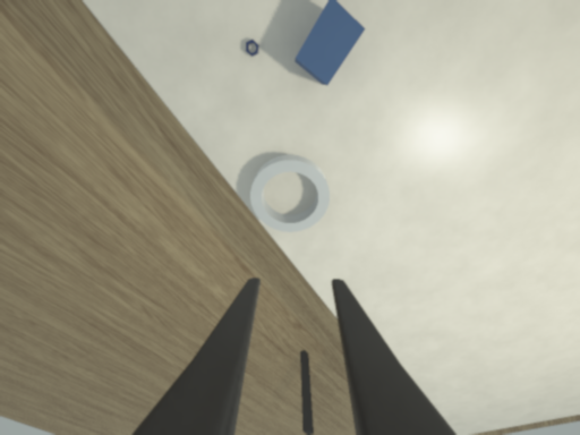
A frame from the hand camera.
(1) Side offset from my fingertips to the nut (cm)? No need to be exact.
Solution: 5 to the left
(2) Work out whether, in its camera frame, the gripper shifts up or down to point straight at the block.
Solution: up
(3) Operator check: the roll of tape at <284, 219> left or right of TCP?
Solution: left
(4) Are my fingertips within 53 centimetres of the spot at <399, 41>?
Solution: yes
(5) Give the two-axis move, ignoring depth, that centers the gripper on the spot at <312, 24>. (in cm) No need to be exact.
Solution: 1 to the right, then 13 up
